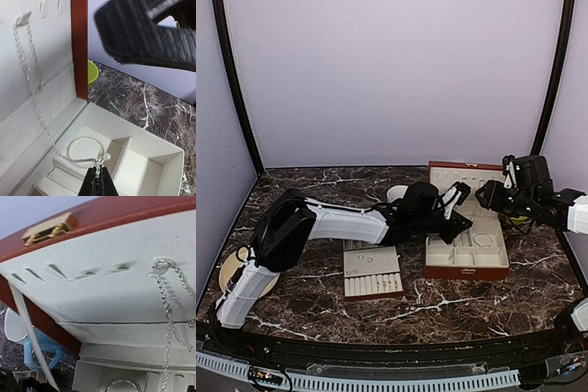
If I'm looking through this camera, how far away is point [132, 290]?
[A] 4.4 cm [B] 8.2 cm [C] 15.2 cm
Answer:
[C]
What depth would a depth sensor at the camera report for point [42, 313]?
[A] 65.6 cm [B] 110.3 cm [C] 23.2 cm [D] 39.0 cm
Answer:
[C]
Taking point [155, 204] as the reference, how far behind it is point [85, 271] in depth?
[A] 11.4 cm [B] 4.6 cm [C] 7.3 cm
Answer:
[C]
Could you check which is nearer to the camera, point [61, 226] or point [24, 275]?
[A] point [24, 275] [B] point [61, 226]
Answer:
[B]
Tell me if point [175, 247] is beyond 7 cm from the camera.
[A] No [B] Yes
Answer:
[B]
